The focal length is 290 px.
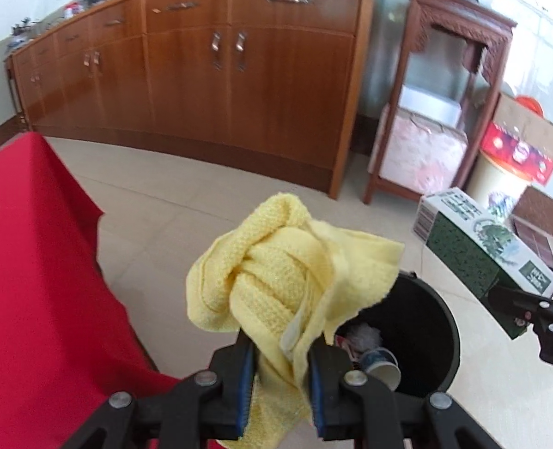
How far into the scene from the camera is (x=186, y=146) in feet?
3.614

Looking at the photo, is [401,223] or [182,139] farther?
[182,139]

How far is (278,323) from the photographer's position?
0.097 meters

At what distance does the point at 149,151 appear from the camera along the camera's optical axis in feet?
3.947

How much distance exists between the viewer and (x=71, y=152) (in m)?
1.264

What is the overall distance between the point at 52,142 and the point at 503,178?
242.4 cm

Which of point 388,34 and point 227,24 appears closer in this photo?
point 227,24

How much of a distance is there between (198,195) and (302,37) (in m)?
0.624

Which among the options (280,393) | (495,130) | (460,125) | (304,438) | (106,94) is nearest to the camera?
(280,393)

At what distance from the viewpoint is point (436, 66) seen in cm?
87.8

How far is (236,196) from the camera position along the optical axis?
37.92 inches

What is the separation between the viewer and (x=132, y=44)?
2.793 feet

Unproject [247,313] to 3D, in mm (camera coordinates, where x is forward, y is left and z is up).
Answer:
(101, 11, -33)

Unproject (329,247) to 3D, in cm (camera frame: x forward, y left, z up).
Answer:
(10.9, -2.1, -0.9)

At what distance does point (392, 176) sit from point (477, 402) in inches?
29.41

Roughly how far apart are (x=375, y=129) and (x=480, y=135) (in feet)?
1.838

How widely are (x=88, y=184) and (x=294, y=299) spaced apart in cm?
124.8

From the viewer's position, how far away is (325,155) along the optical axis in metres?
0.902

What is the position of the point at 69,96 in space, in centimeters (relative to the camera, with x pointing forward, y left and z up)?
(115.3, 115.7, 76.1)

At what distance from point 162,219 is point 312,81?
0.630 m

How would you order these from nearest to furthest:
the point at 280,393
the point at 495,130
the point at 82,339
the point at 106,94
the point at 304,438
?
1. the point at 280,393
2. the point at 82,339
3. the point at 304,438
4. the point at 495,130
5. the point at 106,94

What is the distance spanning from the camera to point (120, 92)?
40.65 inches
